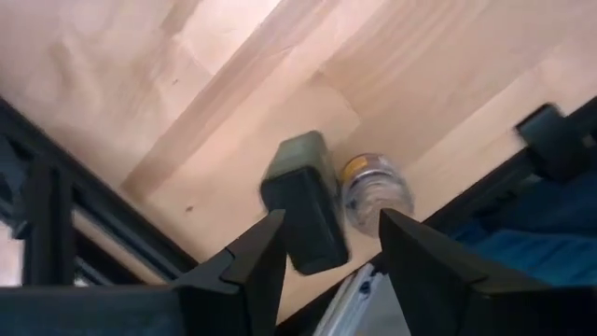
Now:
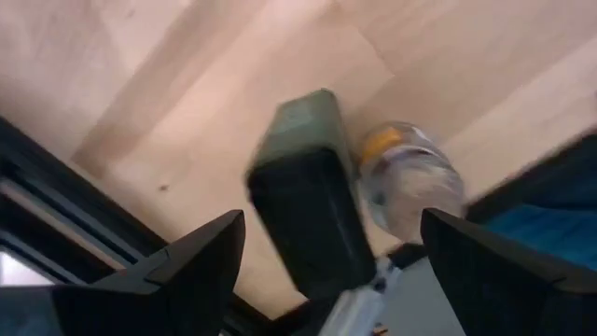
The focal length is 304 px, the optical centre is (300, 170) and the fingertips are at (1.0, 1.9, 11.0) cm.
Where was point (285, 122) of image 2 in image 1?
[285, 152]
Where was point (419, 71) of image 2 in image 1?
[383, 117]
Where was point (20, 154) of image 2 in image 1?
[85, 182]
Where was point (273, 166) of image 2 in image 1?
[276, 181]
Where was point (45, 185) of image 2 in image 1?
[103, 208]
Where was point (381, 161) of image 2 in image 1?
[355, 180]
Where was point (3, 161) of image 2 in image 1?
[73, 188]
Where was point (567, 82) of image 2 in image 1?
[493, 120]
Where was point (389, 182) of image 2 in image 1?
[358, 193]
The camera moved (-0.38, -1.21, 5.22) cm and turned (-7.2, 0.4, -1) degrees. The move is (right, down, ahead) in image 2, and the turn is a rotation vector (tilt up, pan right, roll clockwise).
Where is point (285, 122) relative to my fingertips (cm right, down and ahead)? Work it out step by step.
Match in image 1: (285, 152)
Lens distortion: small
Without the rotation = (285, 152) rotated by (7.2, -0.4, 1) degrees = (283, 113)
Disparity in y = 113 − 122 = -9 px, too small to triangulate
Depth by eye ≈ 12.2 cm
Right of the camera = (x − centre x) × depth ÷ focal length = (285 − 300) × 12.2 ÷ 304 = -0.6 cm
Down from the camera = (y − centre y) × depth ÷ focal length = (122 − 170) × 12.2 ÷ 304 = -1.9 cm
From the fingertips = (right, down, depth) − fingertips = (-0.6, -1.9, 12.2) − (1.0, 1.9, 11.0) = (-1.6, -3.8, 1.2) cm
Between the fingers? no
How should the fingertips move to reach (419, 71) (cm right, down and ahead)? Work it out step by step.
Match in image 1: (383, 117)
Lens distortion: small
Without the rotation = (383, 117) rotated by (7.2, -0.4, 1) degrees = (384, 78)
Disparity in x = 384 − 419 = -35 px
Pixels from centre = 384 − 300 = 84 px
Depth = (focal length × move right − pixels from centre × move ahead) ÷ disparity = (304 × (-0.38) − 84 × 5.22) ÷ (-35) = (-115.52 − 438.48) ÷ (-35) = -554 ÷ (-35) = 15.8 cm
Right of the camera = (x − centre x) × depth ÷ focal length = (419 − 300) × 15.8 ÷ 304 = 6.2 cm
Down from the camera = (y − centre y) × depth ÷ focal length = (71 − 170) × 15.8 ÷ 304 = -5.1 cm
From the fingertips = (right, down, depth) − fingertips = (6.2, -5.1, 15.8) − (1.0, 1.9, 11.0) = (5.2, -7.0, 4.8) cm
Between the fingers? no
